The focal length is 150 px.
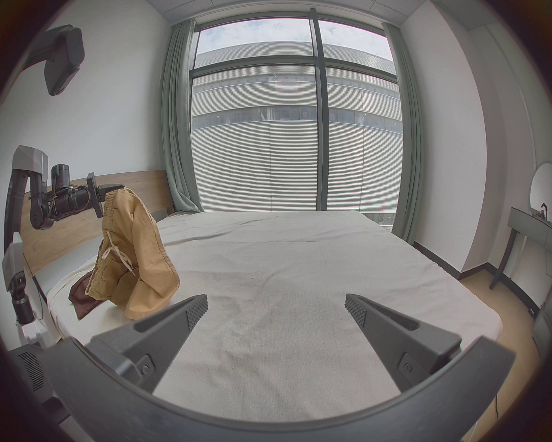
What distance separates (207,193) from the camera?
1.492 meters

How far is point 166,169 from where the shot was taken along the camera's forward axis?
130.1 cm

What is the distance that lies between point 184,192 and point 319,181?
138.4cm

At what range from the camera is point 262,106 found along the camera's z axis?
4.182ft

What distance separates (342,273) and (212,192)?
1.429 meters

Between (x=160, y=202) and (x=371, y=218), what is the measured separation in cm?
223.9

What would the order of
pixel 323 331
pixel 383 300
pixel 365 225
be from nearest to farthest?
pixel 323 331 → pixel 383 300 → pixel 365 225

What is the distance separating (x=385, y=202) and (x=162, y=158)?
2.459m

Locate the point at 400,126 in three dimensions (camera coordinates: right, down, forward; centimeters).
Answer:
(136.9, -104.3, 116.4)

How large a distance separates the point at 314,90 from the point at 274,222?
1.446 metres

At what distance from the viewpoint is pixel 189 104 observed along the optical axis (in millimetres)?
1189

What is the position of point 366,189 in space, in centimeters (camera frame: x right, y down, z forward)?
(95.3, -32.7, 140.2)

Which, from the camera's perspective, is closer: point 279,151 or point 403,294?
point 403,294

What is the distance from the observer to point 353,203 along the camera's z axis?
1.450m

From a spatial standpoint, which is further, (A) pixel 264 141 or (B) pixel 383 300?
(A) pixel 264 141

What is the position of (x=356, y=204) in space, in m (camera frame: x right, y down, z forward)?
(0.851, -0.174, 1.452)

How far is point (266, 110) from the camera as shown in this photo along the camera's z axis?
128.7 cm

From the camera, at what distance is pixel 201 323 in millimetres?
330

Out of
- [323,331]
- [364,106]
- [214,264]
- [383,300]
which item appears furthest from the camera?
[364,106]

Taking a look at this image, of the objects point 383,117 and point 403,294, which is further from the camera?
point 383,117

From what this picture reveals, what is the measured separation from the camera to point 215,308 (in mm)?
385

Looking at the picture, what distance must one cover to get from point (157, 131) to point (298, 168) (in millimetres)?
1560

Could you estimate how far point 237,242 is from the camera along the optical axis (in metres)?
0.804
